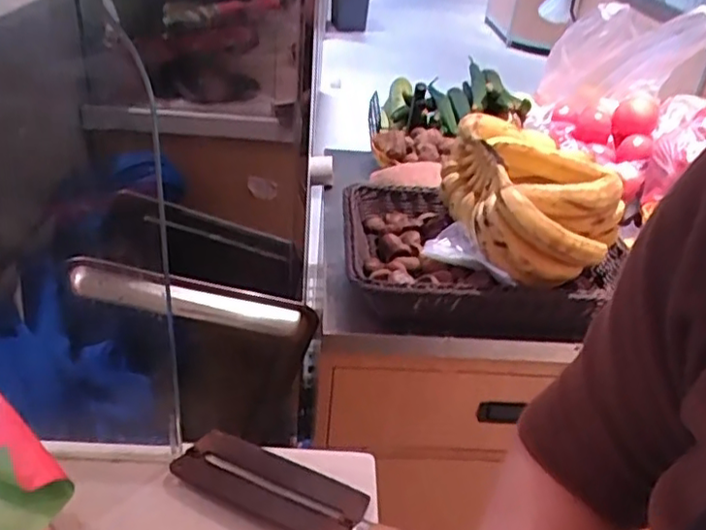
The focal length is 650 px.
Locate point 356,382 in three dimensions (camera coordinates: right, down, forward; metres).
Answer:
(0.005, 0.162, 0.897)

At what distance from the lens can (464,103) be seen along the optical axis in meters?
1.49

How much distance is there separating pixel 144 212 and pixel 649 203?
85.3 cm

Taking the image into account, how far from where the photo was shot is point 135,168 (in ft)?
4.20

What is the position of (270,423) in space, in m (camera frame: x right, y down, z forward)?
(-0.165, 0.315, 1.293)

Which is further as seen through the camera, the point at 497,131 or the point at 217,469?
the point at 497,131

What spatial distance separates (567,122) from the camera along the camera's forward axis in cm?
120.5

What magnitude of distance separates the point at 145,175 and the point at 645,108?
95.0 centimetres

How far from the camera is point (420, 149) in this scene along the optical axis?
1187 millimetres

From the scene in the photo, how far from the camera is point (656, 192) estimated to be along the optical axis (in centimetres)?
109.1

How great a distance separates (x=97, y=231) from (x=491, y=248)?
2.238ft

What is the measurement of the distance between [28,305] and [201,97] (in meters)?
0.66

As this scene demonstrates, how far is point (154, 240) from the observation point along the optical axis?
1.15m

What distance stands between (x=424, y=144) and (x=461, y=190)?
0.32m

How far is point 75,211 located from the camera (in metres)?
1.06

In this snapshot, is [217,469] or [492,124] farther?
[492,124]

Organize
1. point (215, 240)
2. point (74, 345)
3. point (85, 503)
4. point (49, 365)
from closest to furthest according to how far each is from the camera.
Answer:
point (85, 503), point (49, 365), point (74, 345), point (215, 240)

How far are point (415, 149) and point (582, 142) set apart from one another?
29.5cm

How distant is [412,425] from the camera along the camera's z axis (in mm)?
949

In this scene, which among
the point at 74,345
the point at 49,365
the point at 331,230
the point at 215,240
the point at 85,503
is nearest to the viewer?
the point at 85,503

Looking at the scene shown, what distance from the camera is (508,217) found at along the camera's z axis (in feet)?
2.51

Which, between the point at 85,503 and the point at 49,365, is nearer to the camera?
the point at 85,503

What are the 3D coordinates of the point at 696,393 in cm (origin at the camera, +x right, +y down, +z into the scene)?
(12.5, 4.7, 23.6)
